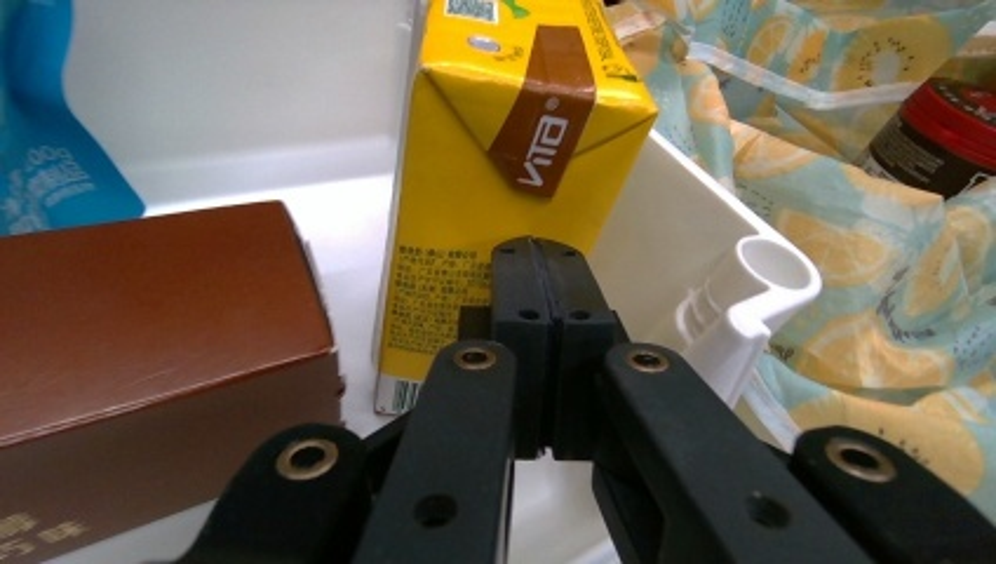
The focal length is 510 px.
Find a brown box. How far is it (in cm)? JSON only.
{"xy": [167, 346], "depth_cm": 9.6}
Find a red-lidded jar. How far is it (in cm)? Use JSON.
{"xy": [931, 149], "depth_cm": 24.3}
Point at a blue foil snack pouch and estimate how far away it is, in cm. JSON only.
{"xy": [64, 184], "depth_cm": 15.7}
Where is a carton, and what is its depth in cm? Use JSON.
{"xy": [529, 116], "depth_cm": 7.6}
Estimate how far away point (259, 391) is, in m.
0.101
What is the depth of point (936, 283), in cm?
16.6
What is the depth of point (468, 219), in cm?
8.9
